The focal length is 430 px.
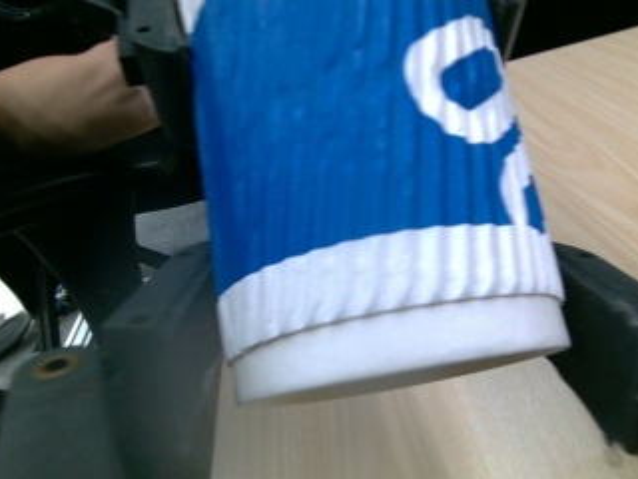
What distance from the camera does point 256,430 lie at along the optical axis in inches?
7.47

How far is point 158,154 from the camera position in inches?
14.69

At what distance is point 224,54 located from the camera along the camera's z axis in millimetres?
78

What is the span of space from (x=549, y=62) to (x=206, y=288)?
0.47 meters

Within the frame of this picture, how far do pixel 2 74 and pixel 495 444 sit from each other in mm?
406

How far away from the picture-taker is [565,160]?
0.29m

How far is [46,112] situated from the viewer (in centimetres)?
32.6

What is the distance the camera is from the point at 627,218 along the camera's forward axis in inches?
9.11

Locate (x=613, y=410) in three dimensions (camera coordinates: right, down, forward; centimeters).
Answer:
(4.7, 2.7, 6.7)

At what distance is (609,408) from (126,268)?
429mm

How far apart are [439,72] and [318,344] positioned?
4.4cm

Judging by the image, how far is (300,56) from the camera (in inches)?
2.52

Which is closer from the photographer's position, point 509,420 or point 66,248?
point 509,420

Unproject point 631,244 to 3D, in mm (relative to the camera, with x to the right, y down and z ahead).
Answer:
(163, 3, 216)

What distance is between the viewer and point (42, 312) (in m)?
1.21

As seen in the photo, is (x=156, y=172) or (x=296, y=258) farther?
(x=156, y=172)

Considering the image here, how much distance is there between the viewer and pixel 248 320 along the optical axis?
0.06m

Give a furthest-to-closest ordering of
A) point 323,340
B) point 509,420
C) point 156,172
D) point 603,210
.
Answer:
point 156,172, point 603,210, point 509,420, point 323,340

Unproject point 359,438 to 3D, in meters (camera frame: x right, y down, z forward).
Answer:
(0.017, 0.081, 0.175)

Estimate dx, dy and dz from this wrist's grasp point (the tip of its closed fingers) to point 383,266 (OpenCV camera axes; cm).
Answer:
(-0.6, -0.5, -5.5)

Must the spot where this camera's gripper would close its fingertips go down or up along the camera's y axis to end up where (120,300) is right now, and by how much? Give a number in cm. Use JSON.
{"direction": "down", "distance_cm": 5.1}

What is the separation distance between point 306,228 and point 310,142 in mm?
12

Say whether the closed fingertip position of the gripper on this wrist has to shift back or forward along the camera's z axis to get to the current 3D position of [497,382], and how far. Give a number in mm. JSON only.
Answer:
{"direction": "forward", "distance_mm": 66}

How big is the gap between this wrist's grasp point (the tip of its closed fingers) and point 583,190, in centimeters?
21.3

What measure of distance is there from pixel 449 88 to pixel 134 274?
428 millimetres

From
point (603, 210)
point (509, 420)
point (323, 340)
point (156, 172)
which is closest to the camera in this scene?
point (323, 340)

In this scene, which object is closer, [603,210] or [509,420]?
[509,420]
